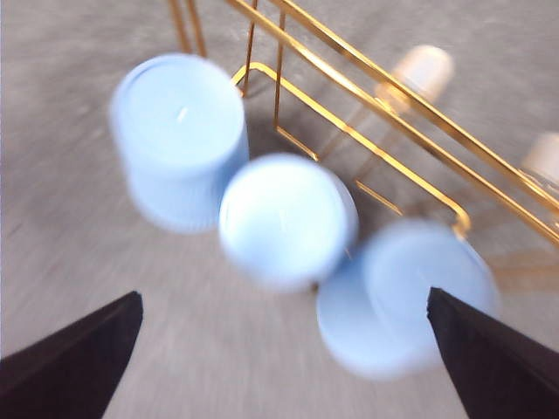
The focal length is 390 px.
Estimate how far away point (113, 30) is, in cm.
33.8
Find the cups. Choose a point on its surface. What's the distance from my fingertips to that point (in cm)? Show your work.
Where the fingertips would meet: pixel (289, 302), depth ≈ 12.3 cm
Cups: pixel (285, 217), depth ≈ 17.4 cm
Forward = object depth − fingertip depth = 17.4 − 12.3 = 5.1 cm
Right of the fingertips ≈ -0.2 cm
Down from the fingertips ≈ -2.5 cm
Total distance = √(forward² + right² + down²) = √(5.1² + (-0.2)² + (-2.5)²) = 5.7 cm
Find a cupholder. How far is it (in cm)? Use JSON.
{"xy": [366, 97], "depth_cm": 15.7}
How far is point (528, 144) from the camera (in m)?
0.350
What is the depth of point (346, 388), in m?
0.305
